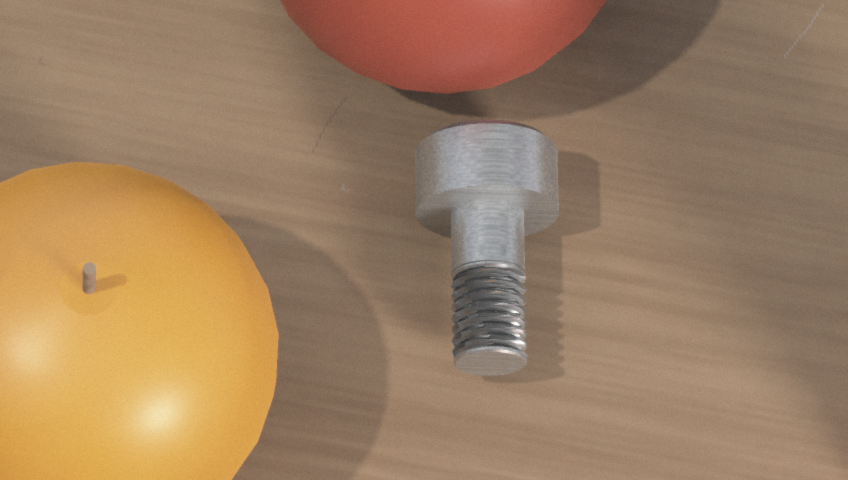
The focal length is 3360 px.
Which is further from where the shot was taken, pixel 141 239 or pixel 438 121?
pixel 438 121

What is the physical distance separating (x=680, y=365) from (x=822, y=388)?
3.1cm

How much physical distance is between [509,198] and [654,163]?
47 mm

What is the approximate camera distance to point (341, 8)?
0.691 meters

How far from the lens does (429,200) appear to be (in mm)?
706

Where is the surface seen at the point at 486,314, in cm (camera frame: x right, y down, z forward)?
(1.3, 1.5, 69.7)

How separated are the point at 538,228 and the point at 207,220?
91mm

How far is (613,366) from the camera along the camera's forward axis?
28.31 inches

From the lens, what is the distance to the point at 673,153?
0.740 meters

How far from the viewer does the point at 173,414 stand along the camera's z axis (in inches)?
25.22

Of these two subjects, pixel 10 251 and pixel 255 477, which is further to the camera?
pixel 255 477

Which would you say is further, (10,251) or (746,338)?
(746,338)

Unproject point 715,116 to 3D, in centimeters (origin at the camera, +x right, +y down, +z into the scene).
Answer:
(6.4, -2.7, 74.4)

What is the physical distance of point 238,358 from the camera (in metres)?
0.650

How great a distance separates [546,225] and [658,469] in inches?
2.25

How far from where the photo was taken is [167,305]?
0.641 m

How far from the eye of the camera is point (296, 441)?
0.705 m
